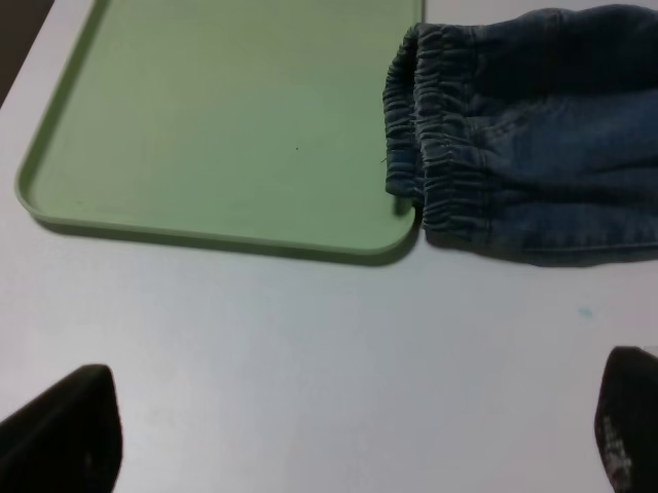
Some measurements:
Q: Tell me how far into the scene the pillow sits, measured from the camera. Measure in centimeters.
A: I can't see the pillow here.
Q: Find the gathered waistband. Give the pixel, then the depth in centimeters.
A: x=427, y=154, 39.4 cm
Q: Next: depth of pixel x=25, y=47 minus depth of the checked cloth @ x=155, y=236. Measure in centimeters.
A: I can't see the checked cloth here.
